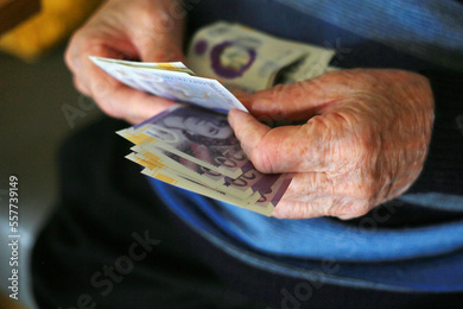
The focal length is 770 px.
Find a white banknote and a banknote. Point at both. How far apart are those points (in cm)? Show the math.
White banknote: at (171, 83), depth: about 47.2 cm
Banknote: at (202, 158), depth: about 45.4 cm
Offset across the image: about 4.9 cm
Depth offset = 47.2 - 45.4 = 1.8 cm
Straight-line distance = sqrt(offset across the image^2 + depth offset^2) = sqrt(4.9^2 + 1.8^2) = 5.2 cm
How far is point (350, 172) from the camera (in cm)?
45.5
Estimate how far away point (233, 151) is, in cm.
47.2
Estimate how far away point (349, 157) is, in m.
0.45
